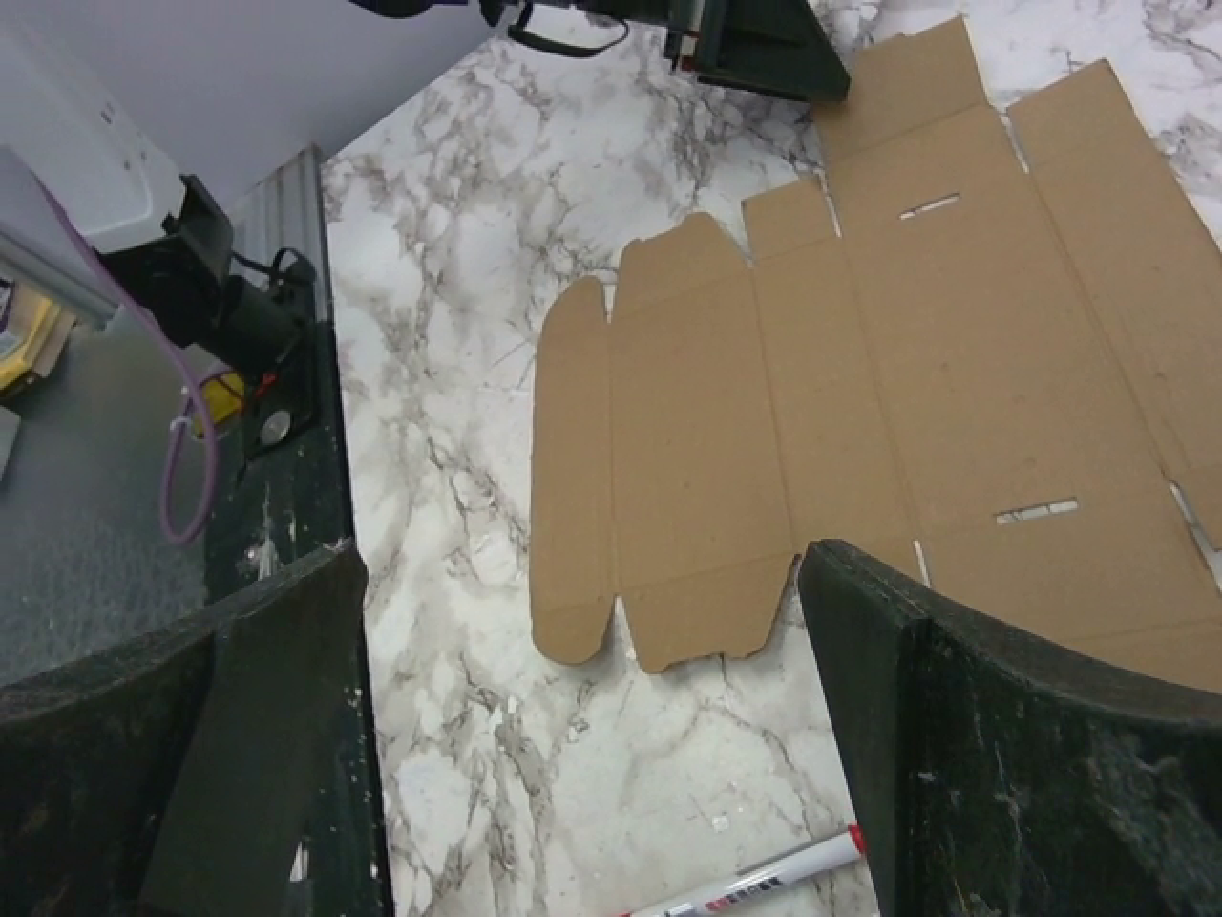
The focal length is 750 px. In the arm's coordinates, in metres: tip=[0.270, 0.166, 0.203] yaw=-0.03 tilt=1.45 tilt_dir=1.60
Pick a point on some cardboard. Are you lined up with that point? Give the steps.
Cardboard: at (951, 371)
Going straight down, the gripper lands at: (806, 737)
Gap right in the picture ~ 0.090 m
Gap up in the picture ~ 0.149 m
Picture right, in the arm's axes = (cos(yaw), sin(yaw)) = (cos(-0.03), sin(-0.03)) = (1.000, -0.030)
Picture up, in the arm's axes = (-sin(yaw), cos(yaw)) = (0.030, 1.000)
Move = gap right * picture right + gap up * picture up = 0.090 * (1.000, -0.030) + 0.149 * (0.030, 1.000) = (0.094, 0.146) m
Goal = tip + move = (0.270, 0.166) + (0.094, 0.146) = (0.364, 0.312) m
Distance to move = sqrt(0.094**2 + 0.146**2) = 0.174 m
Lined up (within 0.02 m)? 0.174 >= 0.02, so no
